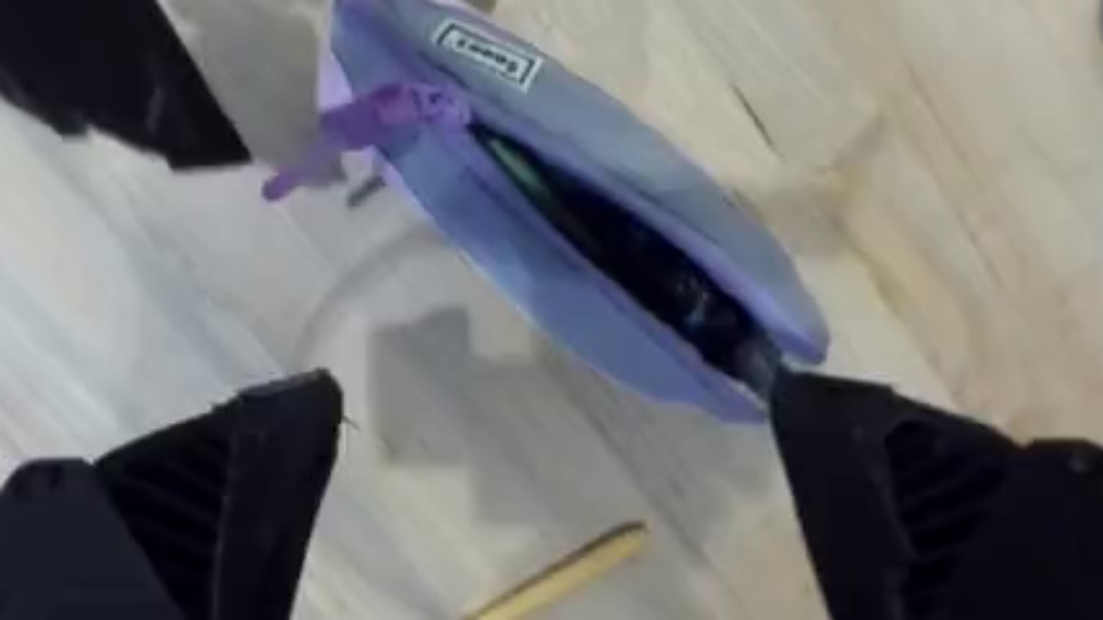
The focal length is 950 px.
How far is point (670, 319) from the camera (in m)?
0.322
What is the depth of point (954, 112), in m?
0.407
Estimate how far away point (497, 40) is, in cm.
34.6
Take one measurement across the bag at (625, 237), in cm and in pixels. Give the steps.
Physical span ≈ 22.3 cm
Edge pixels: (321, 77), (827, 343)
Span in pixels = √((827 − 321)² + (343 − 77)²) = 572 px
